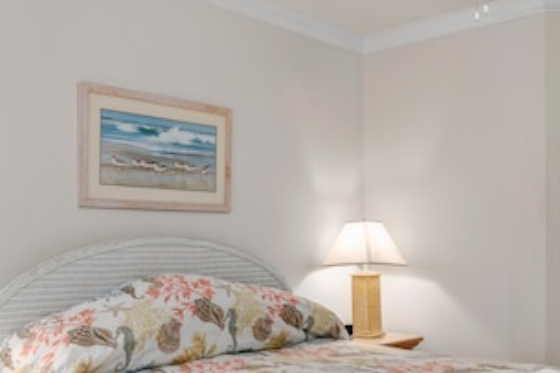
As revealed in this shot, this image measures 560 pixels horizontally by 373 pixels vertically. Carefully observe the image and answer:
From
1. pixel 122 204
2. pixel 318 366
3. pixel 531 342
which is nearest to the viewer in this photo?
pixel 318 366

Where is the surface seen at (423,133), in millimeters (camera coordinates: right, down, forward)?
(882, -318, 4335)

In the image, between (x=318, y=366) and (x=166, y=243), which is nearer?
(x=318, y=366)

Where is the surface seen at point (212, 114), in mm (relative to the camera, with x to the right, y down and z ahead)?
(-350, -359, 3582)

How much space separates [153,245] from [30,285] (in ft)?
2.08

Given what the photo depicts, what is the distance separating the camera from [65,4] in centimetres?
305

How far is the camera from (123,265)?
3.07m

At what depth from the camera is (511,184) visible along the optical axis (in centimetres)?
396

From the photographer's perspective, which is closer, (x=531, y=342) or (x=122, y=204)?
(x=122, y=204)

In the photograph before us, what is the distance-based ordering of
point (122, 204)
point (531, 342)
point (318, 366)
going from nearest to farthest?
point (318, 366), point (122, 204), point (531, 342)

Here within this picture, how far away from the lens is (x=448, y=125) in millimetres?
4232

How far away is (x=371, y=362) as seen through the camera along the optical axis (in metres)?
2.75

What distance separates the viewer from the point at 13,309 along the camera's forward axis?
106 inches

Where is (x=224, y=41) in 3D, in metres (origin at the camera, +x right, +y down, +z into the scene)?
(-0.29, -0.75, 3.72)

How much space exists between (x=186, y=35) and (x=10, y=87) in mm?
1000

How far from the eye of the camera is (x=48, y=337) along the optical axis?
242 centimetres

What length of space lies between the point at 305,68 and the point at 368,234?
1.05 m

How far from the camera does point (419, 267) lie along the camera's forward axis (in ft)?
14.1

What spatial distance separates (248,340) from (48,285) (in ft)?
2.88

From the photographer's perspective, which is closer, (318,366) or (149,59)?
(318,366)

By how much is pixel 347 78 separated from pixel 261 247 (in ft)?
4.39

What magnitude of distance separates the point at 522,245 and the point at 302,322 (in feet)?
4.76

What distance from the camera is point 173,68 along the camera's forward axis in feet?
11.3
